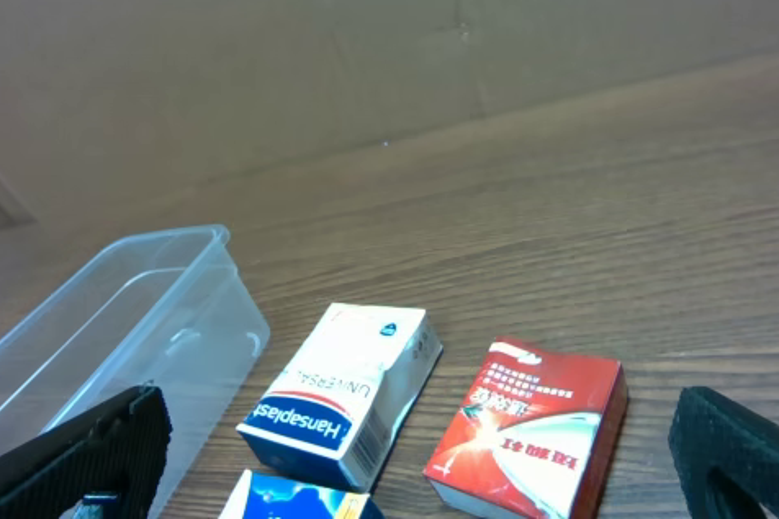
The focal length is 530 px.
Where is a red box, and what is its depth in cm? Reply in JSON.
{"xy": [521, 459], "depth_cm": 23.6}
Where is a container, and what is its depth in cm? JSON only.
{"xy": [153, 320], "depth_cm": 30.9}
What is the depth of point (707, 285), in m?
0.320
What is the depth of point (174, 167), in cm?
78.1
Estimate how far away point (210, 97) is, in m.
0.697
